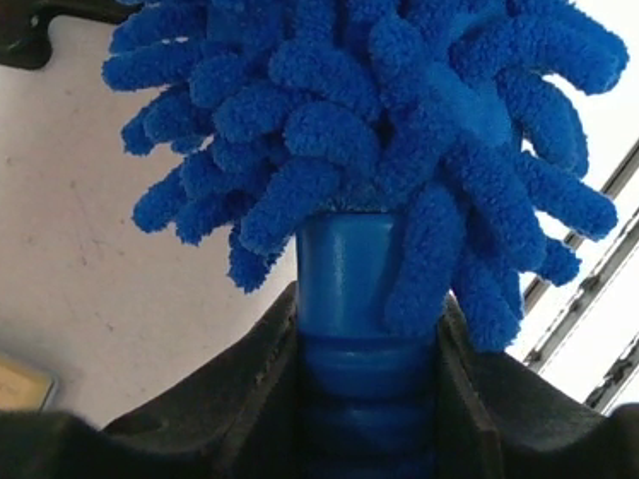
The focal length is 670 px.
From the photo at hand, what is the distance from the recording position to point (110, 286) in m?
0.272

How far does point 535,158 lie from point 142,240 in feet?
0.634

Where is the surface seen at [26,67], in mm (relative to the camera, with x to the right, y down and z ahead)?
(-111, -65, 262)

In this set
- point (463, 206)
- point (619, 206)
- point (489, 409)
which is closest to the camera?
point (489, 409)

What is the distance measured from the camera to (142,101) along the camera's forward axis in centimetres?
26.1

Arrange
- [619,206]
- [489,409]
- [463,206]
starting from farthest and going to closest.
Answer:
[619,206]
[463,206]
[489,409]

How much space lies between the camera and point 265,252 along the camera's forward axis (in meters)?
0.101

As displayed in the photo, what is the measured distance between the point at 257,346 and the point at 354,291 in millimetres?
18

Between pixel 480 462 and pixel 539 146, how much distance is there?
55 mm

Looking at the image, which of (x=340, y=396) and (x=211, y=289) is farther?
(x=211, y=289)

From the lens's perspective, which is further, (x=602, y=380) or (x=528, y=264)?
(x=602, y=380)

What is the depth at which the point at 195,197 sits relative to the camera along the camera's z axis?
0.370 feet

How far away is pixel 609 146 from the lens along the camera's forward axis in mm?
245

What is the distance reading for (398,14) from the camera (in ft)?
0.314

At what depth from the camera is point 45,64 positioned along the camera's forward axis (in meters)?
0.262

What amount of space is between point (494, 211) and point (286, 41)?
0.039m

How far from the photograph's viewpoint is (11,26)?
25.3 centimetres

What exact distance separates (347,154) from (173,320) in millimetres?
189

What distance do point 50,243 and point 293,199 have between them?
20.1 cm

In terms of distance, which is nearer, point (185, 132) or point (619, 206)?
point (185, 132)

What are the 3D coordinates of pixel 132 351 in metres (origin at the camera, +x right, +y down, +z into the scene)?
(-0.074, 0.044, 0.274)

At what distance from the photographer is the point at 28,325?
10.92 inches

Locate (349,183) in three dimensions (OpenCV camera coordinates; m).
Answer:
(0.005, -0.008, 0.101)
